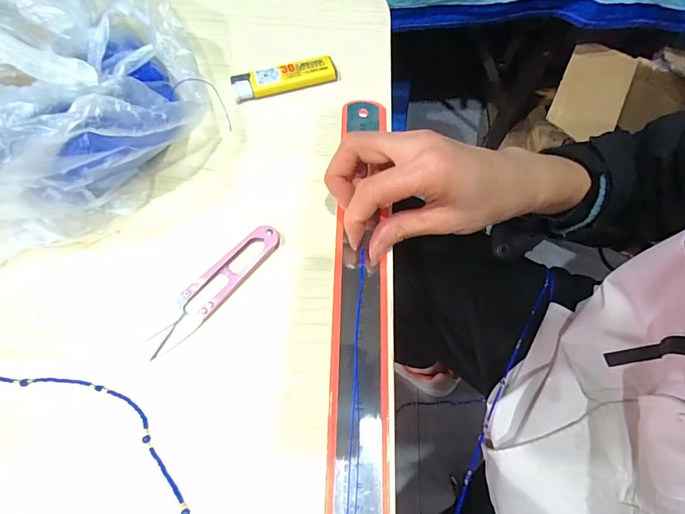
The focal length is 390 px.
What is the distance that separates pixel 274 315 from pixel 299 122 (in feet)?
0.498

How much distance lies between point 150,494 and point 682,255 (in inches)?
12.80

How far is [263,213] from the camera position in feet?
0.896

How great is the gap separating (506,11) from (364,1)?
258 millimetres

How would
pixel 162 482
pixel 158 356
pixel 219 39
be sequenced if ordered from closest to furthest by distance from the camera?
pixel 162 482, pixel 158 356, pixel 219 39

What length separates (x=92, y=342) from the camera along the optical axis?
0.808 ft

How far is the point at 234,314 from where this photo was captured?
0.249 meters

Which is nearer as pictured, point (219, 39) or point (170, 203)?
point (170, 203)

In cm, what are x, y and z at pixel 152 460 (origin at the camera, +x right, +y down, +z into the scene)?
(-10.1, 10.9, 21.9)

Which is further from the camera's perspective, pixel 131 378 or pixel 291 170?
pixel 291 170

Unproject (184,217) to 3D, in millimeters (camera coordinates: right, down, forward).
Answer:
(-106, -27, 270)

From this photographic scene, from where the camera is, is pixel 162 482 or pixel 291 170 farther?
pixel 291 170

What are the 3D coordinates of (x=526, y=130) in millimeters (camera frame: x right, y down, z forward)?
(377, -259, 776)

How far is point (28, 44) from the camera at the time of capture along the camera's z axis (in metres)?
0.246

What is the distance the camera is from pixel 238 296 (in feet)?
0.832

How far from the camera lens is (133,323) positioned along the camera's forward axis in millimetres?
249

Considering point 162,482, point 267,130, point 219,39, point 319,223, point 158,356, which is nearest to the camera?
point 162,482

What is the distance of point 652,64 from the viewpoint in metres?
0.538

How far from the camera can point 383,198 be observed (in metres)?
0.220

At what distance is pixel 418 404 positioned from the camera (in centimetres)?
69.7

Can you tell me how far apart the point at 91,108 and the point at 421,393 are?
650mm

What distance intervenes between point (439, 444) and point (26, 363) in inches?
24.17

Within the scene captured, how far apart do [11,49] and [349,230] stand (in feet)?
0.740
